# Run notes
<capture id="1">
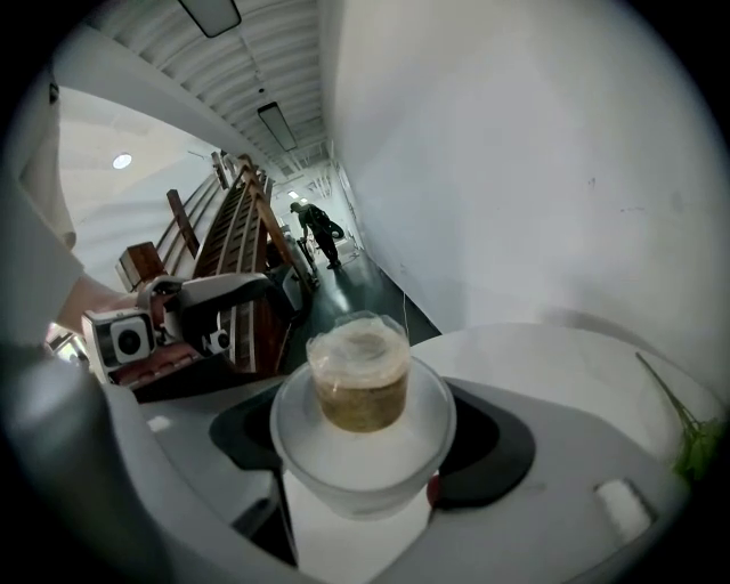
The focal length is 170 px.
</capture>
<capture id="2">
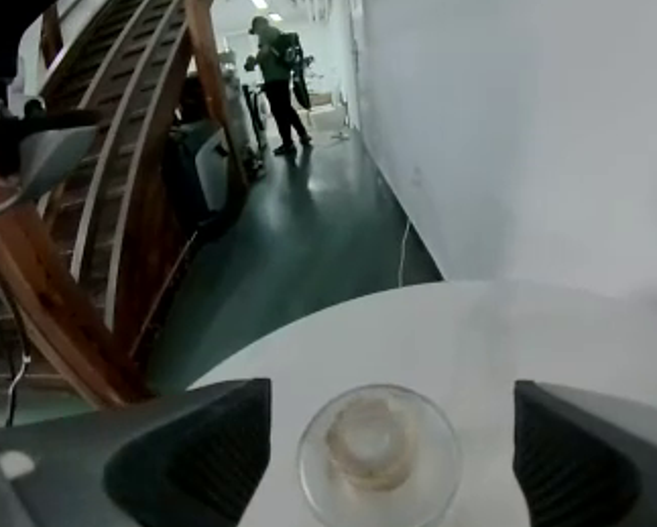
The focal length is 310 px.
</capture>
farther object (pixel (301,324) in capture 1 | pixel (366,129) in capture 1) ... Pixel (301,324) in capture 1
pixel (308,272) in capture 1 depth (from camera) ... 3.12 metres
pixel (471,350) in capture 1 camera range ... 0.24 metres
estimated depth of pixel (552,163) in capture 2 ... 0.44 metres
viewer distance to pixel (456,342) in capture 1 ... 0.26 metres
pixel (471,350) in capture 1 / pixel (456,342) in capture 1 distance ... 0.03 metres
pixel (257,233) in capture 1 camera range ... 1.87 metres
